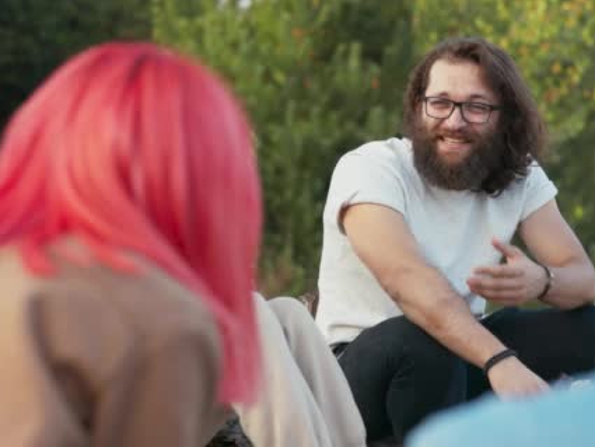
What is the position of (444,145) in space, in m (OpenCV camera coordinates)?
(0.42, -0.22, 4.23)

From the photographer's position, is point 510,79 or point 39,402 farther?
point 510,79

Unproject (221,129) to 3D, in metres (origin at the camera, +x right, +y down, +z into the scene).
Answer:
(-0.10, -0.12, 1.91)

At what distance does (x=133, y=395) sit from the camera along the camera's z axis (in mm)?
1838

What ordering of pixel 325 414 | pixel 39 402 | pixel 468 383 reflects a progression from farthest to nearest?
pixel 468 383
pixel 325 414
pixel 39 402

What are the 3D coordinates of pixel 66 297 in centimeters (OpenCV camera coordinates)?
(-27, 9, 177)

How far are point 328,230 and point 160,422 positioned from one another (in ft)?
8.06

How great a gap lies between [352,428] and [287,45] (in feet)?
23.0

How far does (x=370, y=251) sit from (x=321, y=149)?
6.25m

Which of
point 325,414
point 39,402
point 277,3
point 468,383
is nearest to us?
point 39,402

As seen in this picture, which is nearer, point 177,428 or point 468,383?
point 177,428

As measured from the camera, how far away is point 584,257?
14.2ft

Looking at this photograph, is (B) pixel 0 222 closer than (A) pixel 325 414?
Yes

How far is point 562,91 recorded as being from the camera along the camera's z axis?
10.7m

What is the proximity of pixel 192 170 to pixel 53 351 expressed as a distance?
28 centimetres

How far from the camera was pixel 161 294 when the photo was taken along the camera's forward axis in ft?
5.93

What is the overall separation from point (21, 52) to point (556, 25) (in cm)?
463

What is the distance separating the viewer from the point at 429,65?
14.4ft

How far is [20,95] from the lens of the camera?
43.6 feet

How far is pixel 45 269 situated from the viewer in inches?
70.3

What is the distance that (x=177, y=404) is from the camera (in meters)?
1.87

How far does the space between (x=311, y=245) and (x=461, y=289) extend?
6.07 m

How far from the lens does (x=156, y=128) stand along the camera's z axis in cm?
187
